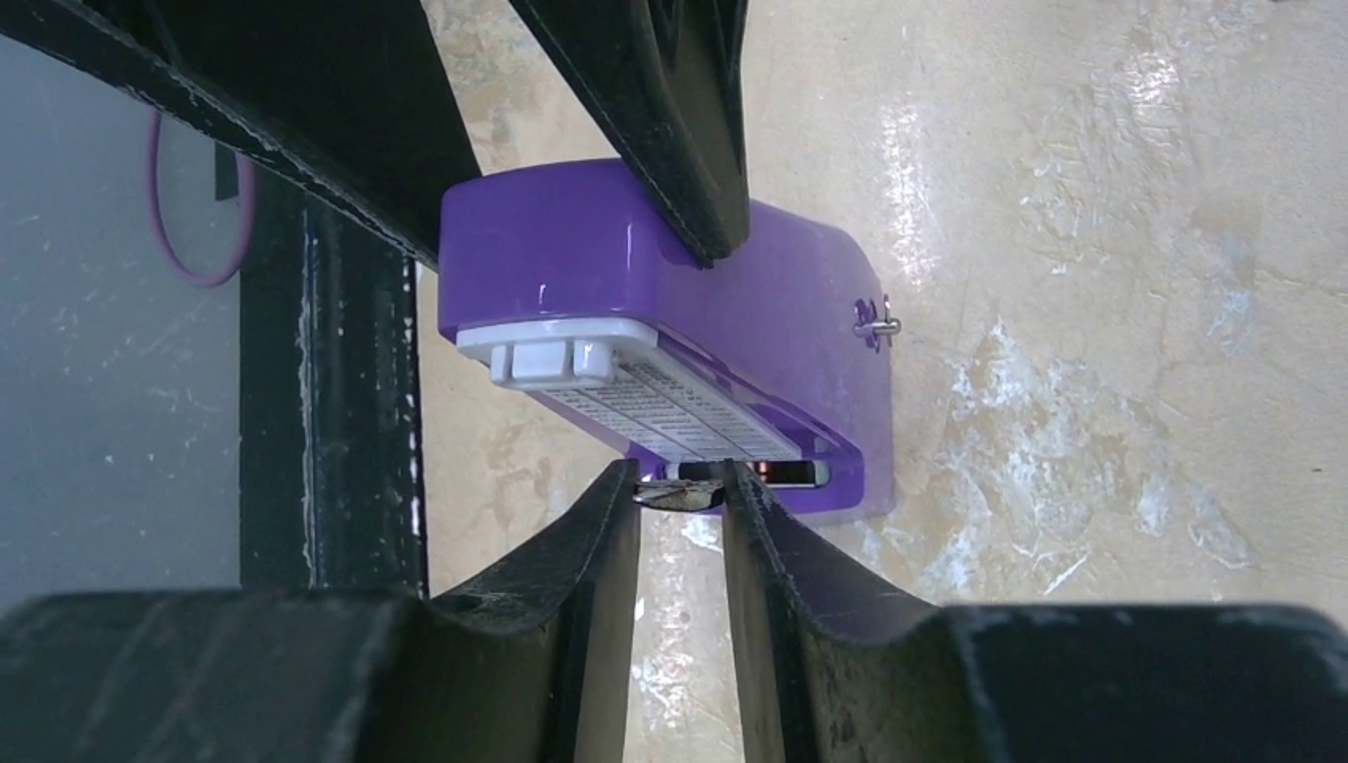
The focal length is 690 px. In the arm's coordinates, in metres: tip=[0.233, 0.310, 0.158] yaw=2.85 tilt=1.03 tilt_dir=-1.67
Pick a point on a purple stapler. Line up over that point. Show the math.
Purple stapler: pixel (717, 364)
Where the gripper would land: (785, 516)
Gap right in the picture ≈ 0.015 m (as if seen from straight overhead; perspective puts the point's pixel left of the landing spot)
Gap up in the picture ≈ 0.026 m
Picture right, in the arm's axes = (cos(yaw), sin(yaw)) = (cos(2.85), sin(2.85)) = (-0.958, 0.287)
Picture up, in the arm's axes = (-sin(yaw), cos(yaw)) = (-0.287, -0.958)
Move = gap right × picture right + gap up × picture up = 0.015 × (-0.958, 0.287) + 0.026 × (-0.287, -0.958) = (-0.022, -0.021) m
Target = tip + move = (0.233, 0.310) + (-0.022, -0.021) = (0.211, 0.289) m
Length of the move = √((-0.022)² + (-0.021)²) = 0.030 m
Lined up already (within 0.02 m)? 0.030 ≥ 0.02, so no
